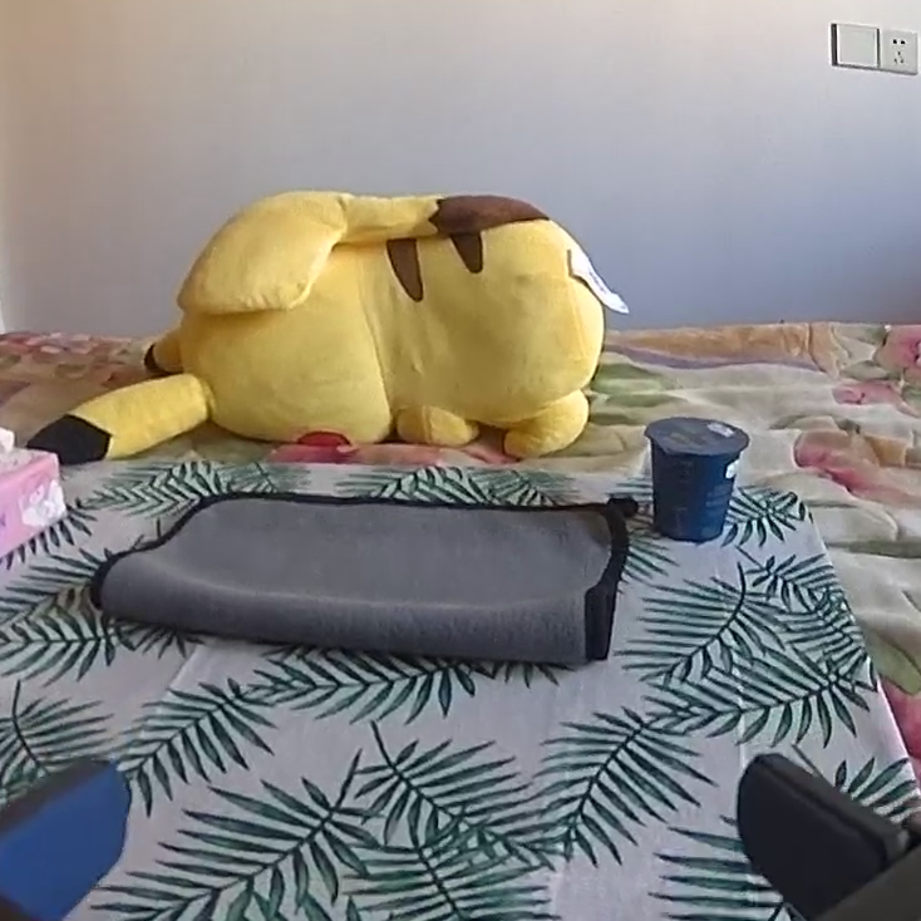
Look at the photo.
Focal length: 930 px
Prompt: Measuring horizontal pixel position from the image's left edge, is the yellow plush toy at (428, 320) nearer to that edge than the dark blue cup at (693, 451)?
Response: yes

Prompt: If this photo were rotated 90 degrees clockwise, would the dark blue cup at (693, 451) be below or above the yellow plush toy at (428, 320)?
Response: below

